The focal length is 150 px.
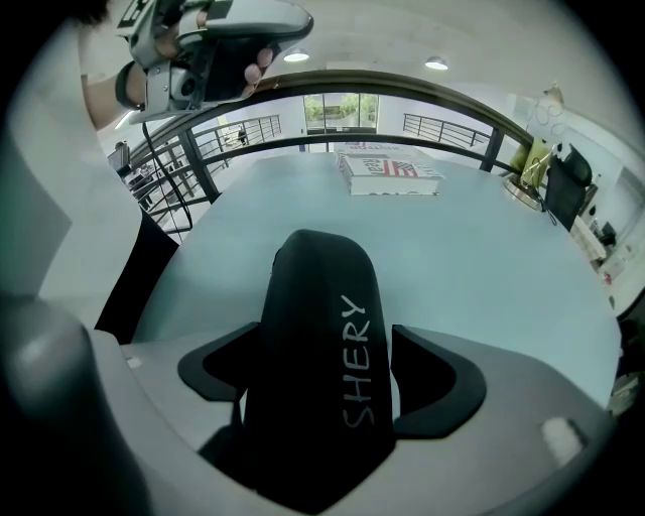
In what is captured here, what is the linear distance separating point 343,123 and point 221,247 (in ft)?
20.25

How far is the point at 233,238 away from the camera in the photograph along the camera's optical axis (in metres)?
0.18

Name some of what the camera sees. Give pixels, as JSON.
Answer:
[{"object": "black glasses case", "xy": [326, 301]}]

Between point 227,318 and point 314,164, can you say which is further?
point 314,164

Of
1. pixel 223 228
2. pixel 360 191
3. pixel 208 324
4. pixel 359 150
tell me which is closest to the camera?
pixel 208 324

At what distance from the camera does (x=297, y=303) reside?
0.09 meters

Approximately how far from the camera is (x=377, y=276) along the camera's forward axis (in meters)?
0.13

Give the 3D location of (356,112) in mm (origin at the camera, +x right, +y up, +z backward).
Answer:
(1120, 4712, -3958)

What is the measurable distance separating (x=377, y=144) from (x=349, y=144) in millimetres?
78

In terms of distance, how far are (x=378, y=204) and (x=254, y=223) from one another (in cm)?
18.0

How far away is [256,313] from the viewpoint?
0.383 feet

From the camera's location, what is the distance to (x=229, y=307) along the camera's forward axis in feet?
0.40

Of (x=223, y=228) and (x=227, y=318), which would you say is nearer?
(x=227, y=318)

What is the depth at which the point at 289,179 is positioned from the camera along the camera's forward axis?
0.28 metres

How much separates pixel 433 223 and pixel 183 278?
1.075 ft

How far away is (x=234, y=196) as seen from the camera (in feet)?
0.86

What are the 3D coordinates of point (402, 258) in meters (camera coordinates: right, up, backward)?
(0.082, -0.006, -0.146)

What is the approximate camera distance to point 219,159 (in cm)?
49.9
